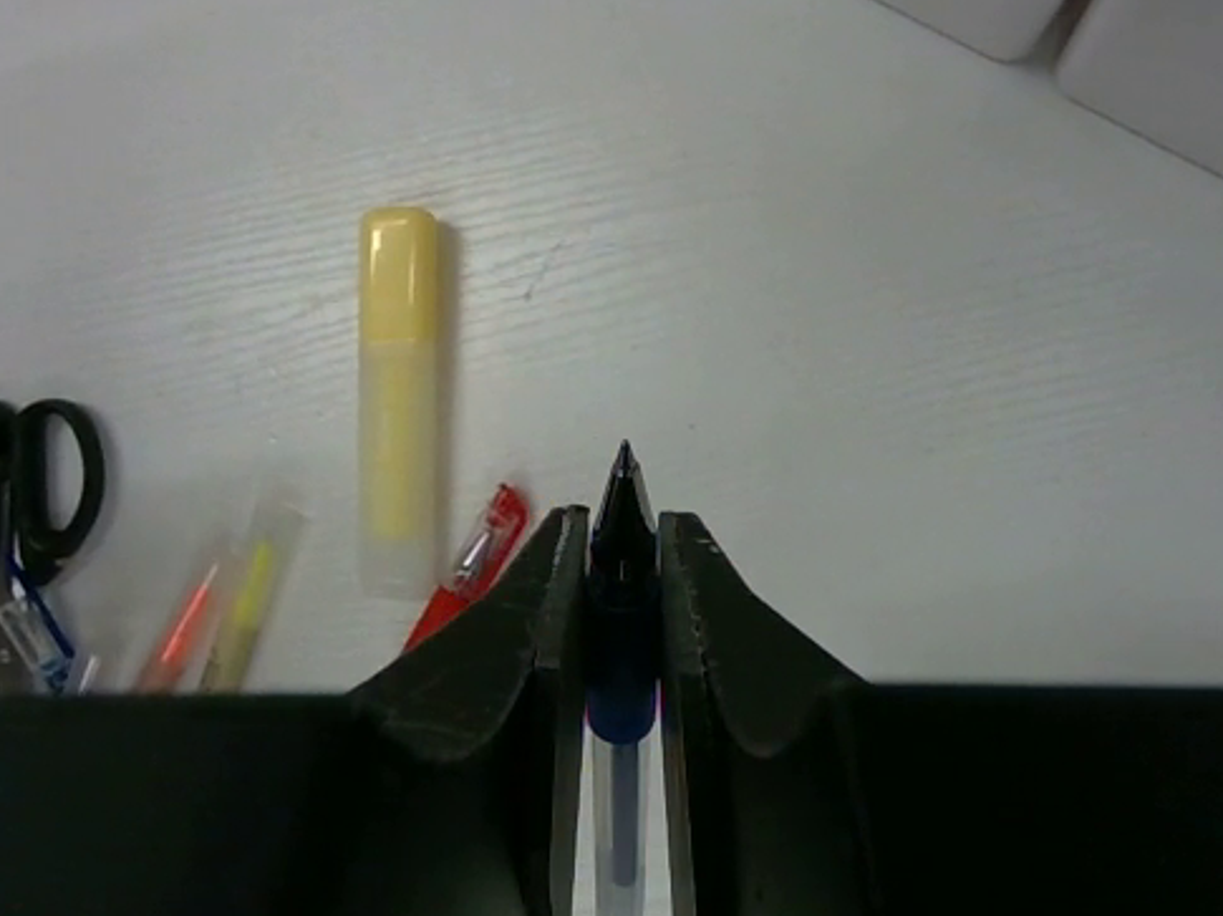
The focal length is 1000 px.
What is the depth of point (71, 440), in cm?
33.0
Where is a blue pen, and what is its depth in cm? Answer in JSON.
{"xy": [621, 581], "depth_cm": 12.9}
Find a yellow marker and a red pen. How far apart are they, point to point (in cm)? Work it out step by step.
Yellow marker: at (397, 430), depth ~ 29.5 cm
Red pen: at (505, 518), depth ~ 29.7 cm
Offset in the image plane ~ 4.1 cm
Depth offset = 29.7 - 29.5 = 0.2 cm
Distance = sqrt(offset in the image plane**2 + depth offset**2) = sqrt(4.1**2 + 0.2**2) = 4.1 cm
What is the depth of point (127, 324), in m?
0.330
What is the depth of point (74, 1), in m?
0.340
